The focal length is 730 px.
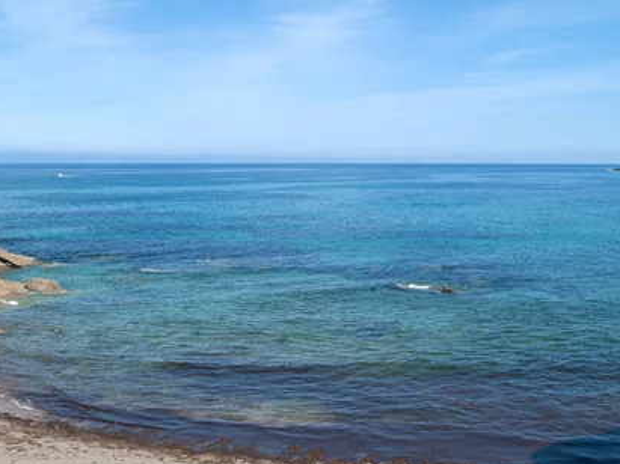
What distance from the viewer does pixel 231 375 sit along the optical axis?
2485cm

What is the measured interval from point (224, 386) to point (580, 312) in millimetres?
17801

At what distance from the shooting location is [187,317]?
33459 millimetres

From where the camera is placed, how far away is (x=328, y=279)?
42.8 metres

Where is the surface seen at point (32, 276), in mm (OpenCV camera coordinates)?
(-17154, 2755, 44597)

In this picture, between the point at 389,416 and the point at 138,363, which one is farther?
the point at 138,363

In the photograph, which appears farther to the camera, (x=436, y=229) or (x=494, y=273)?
(x=436, y=229)

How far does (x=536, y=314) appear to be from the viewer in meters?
33.1

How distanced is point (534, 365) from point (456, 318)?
22.9 feet

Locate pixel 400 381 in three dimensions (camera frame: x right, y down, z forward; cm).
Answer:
(294, 489, 2399)

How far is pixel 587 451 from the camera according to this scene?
18.8m

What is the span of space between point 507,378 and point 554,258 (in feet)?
91.2

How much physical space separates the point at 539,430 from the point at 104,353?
1598cm

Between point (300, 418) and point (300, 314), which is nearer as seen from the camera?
point (300, 418)

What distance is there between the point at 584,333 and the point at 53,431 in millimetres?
20616

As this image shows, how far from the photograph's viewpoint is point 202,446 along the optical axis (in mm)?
18817

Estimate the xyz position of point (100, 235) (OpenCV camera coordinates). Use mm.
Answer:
(-18724, 344, 64732)

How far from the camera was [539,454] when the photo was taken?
60.9 feet

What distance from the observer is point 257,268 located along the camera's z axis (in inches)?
1838

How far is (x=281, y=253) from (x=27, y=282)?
741 inches

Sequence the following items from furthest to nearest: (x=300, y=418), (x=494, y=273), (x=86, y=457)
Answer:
1. (x=494, y=273)
2. (x=300, y=418)
3. (x=86, y=457)

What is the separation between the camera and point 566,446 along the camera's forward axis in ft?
62.5

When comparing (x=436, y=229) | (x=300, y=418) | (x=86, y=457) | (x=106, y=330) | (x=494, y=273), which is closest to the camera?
(x=86, y=457)
